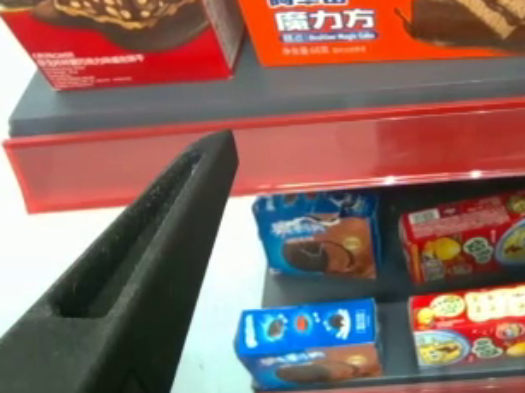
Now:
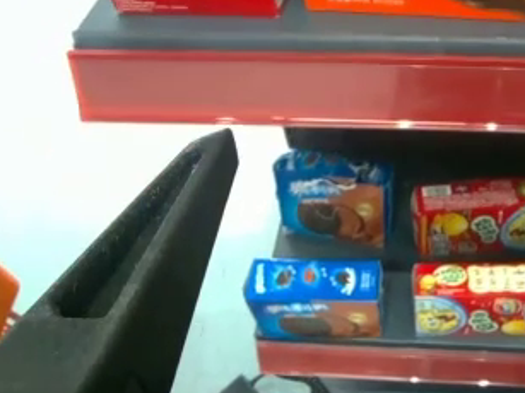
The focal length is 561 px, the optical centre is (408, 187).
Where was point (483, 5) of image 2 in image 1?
[451, 44]
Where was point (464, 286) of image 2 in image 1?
[463, 315]
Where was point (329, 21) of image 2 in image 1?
[286, 77]
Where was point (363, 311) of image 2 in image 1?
[361, 353]
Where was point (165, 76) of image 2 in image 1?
[115, 154]
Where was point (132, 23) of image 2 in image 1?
[72, 100]
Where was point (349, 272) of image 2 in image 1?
[343, 314]
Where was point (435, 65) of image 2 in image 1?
[407, 117]
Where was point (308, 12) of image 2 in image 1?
[264, 69]
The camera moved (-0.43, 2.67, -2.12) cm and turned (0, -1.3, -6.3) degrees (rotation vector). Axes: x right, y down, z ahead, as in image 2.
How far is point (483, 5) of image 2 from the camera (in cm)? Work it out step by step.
In image 1: (451, 44)
Lens distortion: small
Corrected for the turn = (451, 44) rotated by (0, 1.3, 6.3) degrees = (479, 50)
Shift in y = 50 - 5 = 45 px
Pixels from centre = 50 - 187 = -137 px
Depth = (focal length · move down - pixels from centre · move ahead) / shift = (561 · 2.67 - (-137) · (-2.12)) / 45 = (1497.87 - 290.44) / 45 = 1207.43 / 45 = 26.8 cm
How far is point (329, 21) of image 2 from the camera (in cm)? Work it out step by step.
In image 1: (286, 77)
Lens distortion: small
Corrected for the turn = (286, 77) rotated by (0, 1.3, 6.3) degrees = (312, 66)
Shift in y = 66 - 21 = 45 px
Pixels from centre = 66 - 187 = -121 px
Depth = (focal length · move down - pixels from centre · move ahead) / shift = (561 · 2.67 - (-121) · (-2.12)) / 45 = (1497.87 - 256.52) / 45 = 1241.35 / 45 = 27.6 cm
